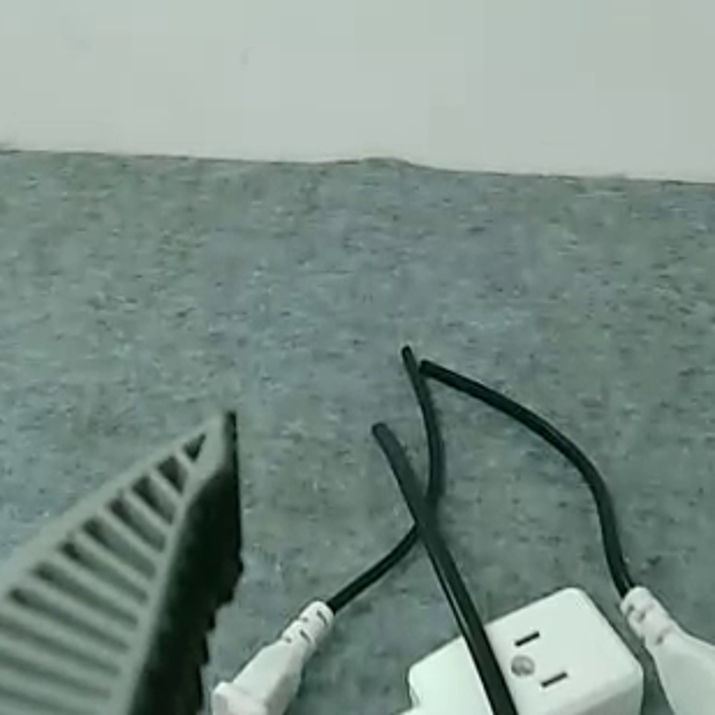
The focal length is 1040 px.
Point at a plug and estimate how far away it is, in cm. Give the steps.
Location: (248, 706)
Edge pixels: (221, 685), (284, 714)
Apparent size = √((284 - 221)² + (714 - 685)²) = 69 px
True size ≈ 1.7 cm
Distance = focal length × true size / apparent size = 1040 × 1.7 / 69 = 25.6 cm
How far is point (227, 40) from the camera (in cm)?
47.6
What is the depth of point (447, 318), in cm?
38.9
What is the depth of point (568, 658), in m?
0.240
